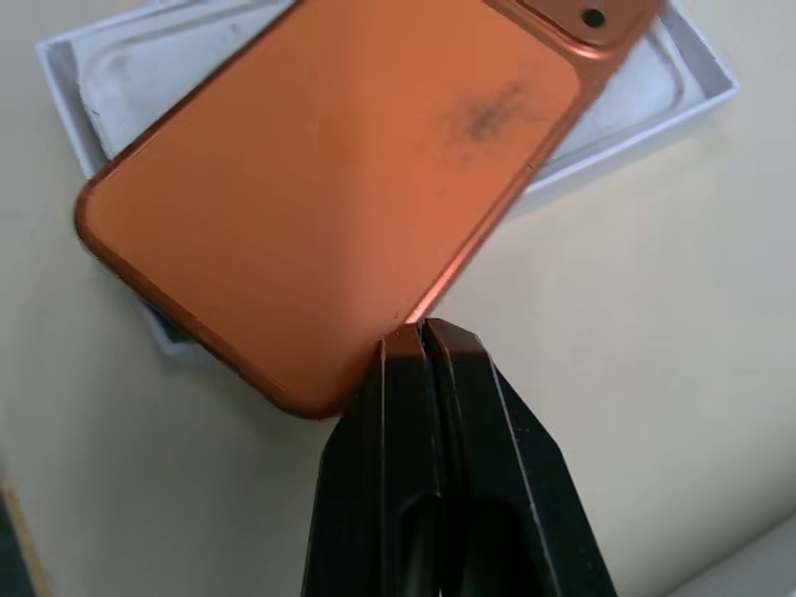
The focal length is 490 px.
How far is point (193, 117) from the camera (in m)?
0.102
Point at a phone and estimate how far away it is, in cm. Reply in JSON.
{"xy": [296, 212], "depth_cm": 9.9}
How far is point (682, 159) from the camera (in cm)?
15.0
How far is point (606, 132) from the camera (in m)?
0.148
